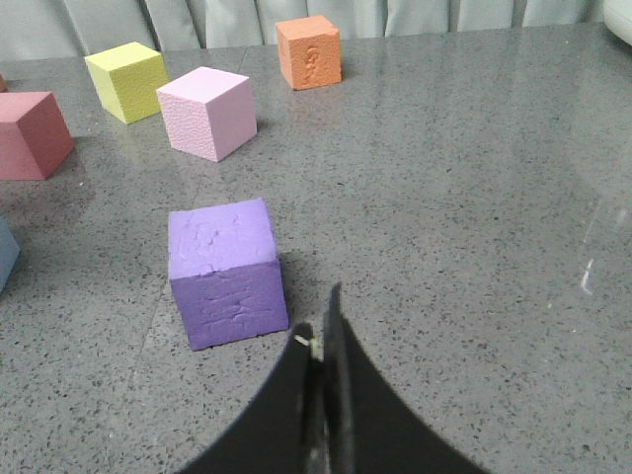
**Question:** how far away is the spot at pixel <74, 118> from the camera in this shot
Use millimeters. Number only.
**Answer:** 550

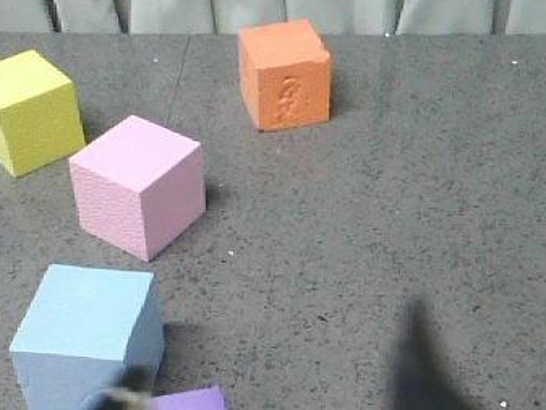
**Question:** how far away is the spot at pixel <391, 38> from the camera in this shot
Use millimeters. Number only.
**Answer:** 749

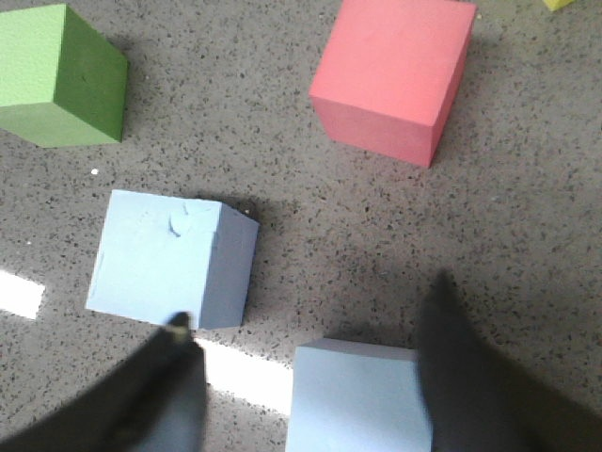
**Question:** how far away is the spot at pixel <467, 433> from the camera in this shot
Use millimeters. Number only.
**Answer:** 85

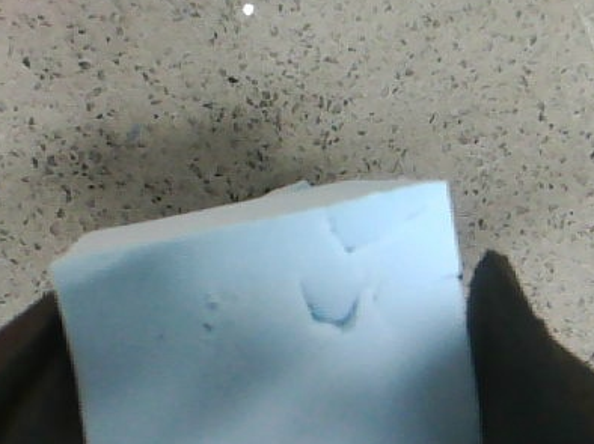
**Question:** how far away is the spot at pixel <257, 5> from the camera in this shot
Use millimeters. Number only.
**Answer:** 232

